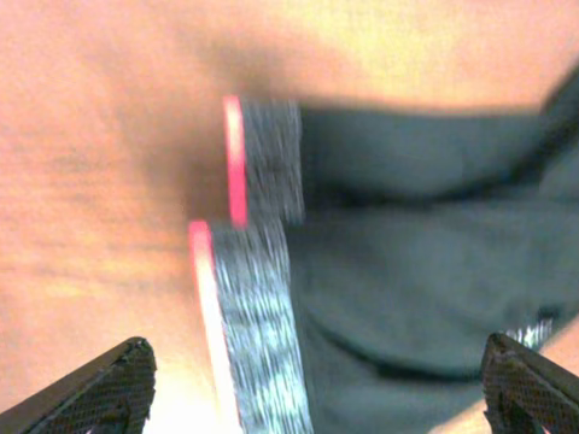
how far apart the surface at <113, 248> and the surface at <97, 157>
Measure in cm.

roughly 5.7 centimeters

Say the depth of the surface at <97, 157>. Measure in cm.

Around 24.1 centimeters.

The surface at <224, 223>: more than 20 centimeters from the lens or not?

Yes.

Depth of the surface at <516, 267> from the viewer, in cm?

Estimated at 25.5 centimeters.

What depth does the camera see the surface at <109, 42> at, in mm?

About 258 millimeters from the camera.

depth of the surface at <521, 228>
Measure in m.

Looks like 0.258 meters.

